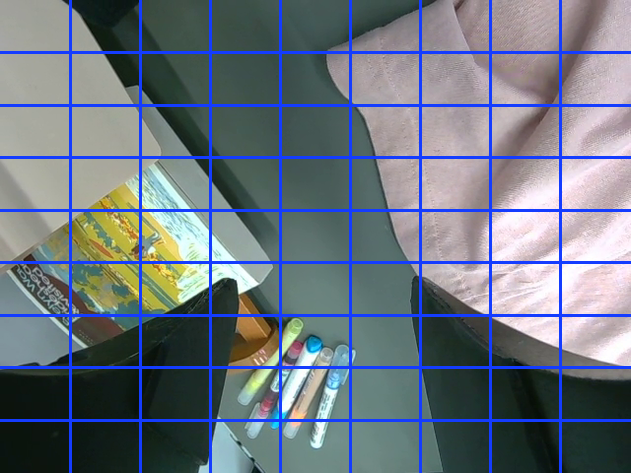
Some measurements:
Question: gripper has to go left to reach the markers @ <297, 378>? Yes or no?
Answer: yes

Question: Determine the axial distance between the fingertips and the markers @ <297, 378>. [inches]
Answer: Looks like 1.3 inches.

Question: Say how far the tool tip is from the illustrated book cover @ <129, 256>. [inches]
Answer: Close to 6.0 inches.

